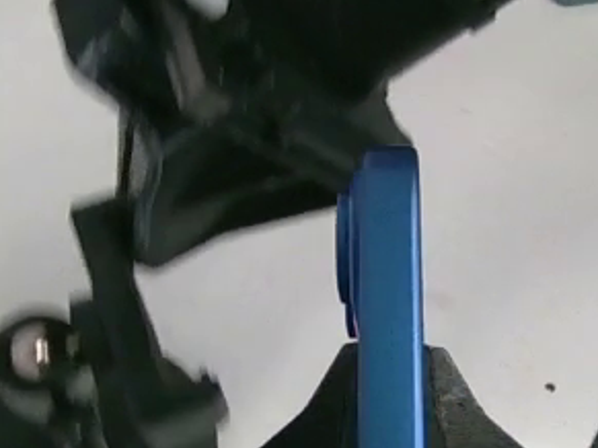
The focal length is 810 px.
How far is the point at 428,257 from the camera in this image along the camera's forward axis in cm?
46.7

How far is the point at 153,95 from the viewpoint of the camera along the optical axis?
0.189m

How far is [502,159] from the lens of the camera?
50.4 cm

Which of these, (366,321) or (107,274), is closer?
(366,321)

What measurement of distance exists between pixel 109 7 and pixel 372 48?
5.8cm

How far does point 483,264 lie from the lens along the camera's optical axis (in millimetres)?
471

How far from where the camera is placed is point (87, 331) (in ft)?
0.803

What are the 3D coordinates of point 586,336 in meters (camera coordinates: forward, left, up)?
(0.461, -0.172, -0.067)

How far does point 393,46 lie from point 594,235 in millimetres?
346

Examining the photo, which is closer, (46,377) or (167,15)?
(167,15)

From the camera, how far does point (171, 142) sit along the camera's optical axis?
0.679 feet

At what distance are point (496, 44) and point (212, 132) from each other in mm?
387

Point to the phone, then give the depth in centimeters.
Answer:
[387, 239], 10.4 centimeters

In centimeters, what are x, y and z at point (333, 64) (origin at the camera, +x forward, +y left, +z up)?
(19.2, -0.9, 3.7)

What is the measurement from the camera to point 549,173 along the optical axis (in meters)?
0.505

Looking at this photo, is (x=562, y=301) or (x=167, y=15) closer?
(x=167, y=15)

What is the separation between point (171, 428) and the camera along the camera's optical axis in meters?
0.230

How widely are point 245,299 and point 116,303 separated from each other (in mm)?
199
